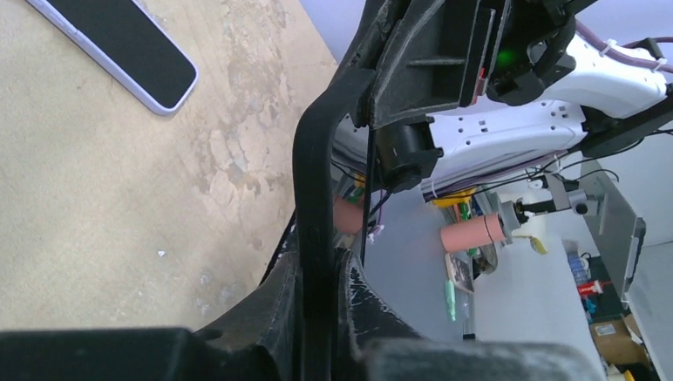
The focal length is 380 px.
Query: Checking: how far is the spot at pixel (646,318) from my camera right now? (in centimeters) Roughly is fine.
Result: It's about 228 centimeters away.
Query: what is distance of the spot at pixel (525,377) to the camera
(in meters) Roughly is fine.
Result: Looks like 0.03 meters.
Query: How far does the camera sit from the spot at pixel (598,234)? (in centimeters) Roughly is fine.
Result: I'd estimate 80 centimeters.
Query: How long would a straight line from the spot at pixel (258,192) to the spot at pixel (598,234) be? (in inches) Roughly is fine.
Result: Estimated: 30 inches.
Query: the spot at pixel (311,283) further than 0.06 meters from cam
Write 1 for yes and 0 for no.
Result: 1
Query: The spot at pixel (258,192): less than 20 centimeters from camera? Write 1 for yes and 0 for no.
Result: 0
